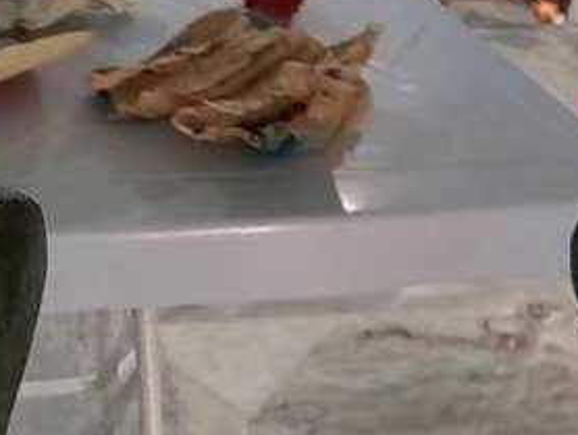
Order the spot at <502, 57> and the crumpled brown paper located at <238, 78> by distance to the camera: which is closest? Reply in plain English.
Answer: That's the crumpled brown paper located at <238, 78>.
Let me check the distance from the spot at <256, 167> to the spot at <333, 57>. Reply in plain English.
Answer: Straight line: 80 mm.
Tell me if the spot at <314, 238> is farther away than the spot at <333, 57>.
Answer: No.
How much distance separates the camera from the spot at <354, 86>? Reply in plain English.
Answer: It's 361 mm away.
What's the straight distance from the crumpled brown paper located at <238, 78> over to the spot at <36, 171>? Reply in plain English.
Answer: Approximately 109 mm.
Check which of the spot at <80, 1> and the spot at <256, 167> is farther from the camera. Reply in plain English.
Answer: The spot at <80, 1> is deeper.
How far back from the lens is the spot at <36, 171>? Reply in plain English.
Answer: I'd estimate 330 mm.
